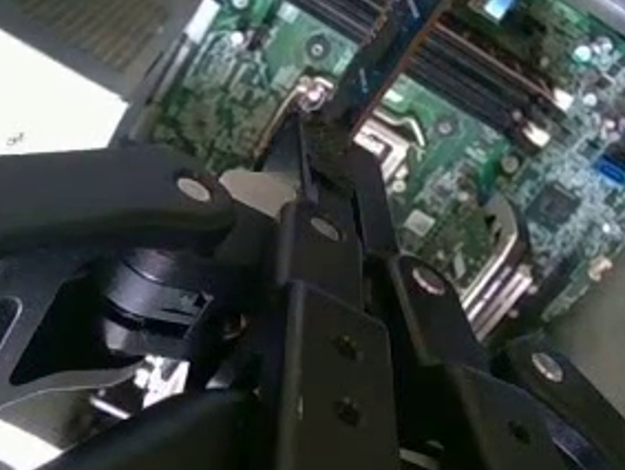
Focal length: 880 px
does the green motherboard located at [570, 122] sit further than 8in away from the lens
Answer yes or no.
Yes
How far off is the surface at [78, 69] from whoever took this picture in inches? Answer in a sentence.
The surface at [78, 69] sits about 11.4in away.
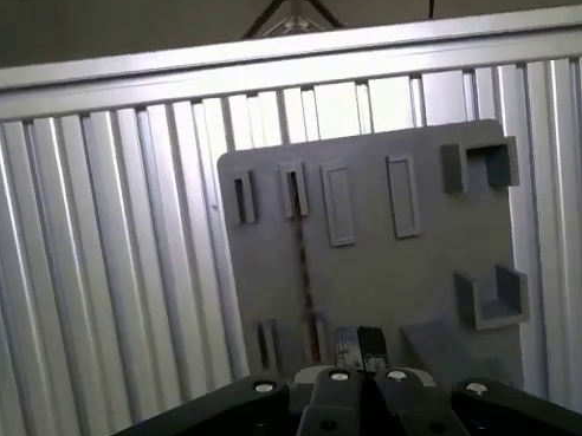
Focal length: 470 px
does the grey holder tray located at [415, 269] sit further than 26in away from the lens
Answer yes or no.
No
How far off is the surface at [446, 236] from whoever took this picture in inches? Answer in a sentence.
The surface at [446, 236] sits about 13.2in away.
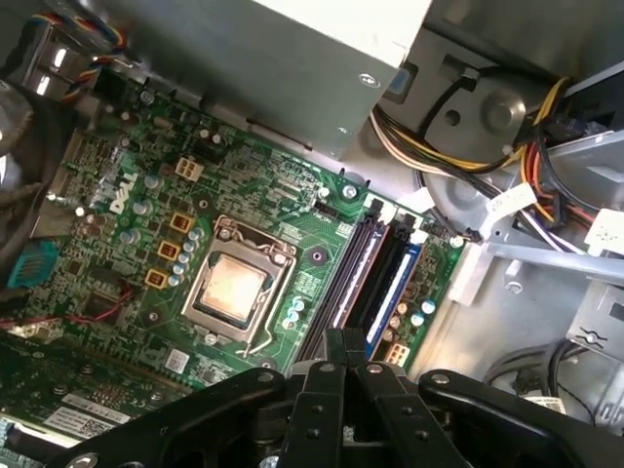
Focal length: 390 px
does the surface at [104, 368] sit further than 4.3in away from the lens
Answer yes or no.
Yes
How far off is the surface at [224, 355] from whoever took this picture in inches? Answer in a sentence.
The surface at [224, 355] sits about 9.3in away.
